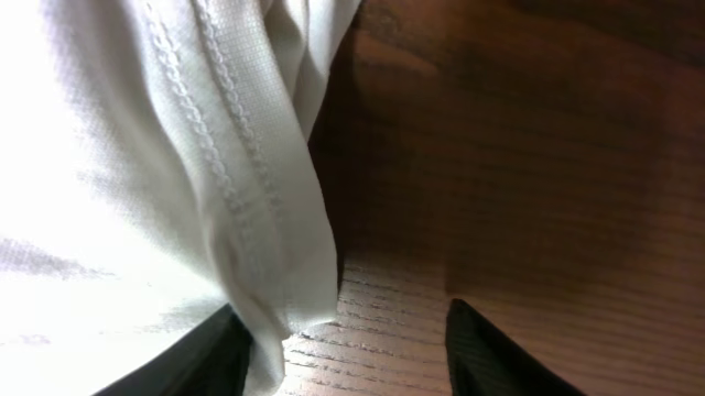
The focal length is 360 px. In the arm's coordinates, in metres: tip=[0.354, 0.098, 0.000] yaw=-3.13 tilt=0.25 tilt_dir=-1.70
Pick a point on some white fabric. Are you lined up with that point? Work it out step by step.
White fabric: pixel (165, 221)
Going straight down, the gripper lands at: (347, 304)
Offset right in the picture: about -0.048 m
Offset up in the picture: about 0.028 m
Picture right, in the arm's axes = (cos(yaw), sin(yaw)) = (cos(-3.13), sin(-3.13)) = (-1.000, -0.012)
Picture up, in the arm's axes = (-sin(yaw), cos(yaw)) = (0.012, -1.000)
Move = offset right * picture right + offset up * picture up = -0.048 * (-1.000, -0.012) + 0.028 * (0.012, -1.000) = (0.048, -0.027) m
New position = tip + move = (0.354, 0.098) + (0.048, -0.027) = (0.402, 0.071) m
Length of the move = sqrt(0.048^2 + (-0.027)^2) = 0.055 m
Lined up (within 0.02 m)? 0.055 >= 0.02, so no
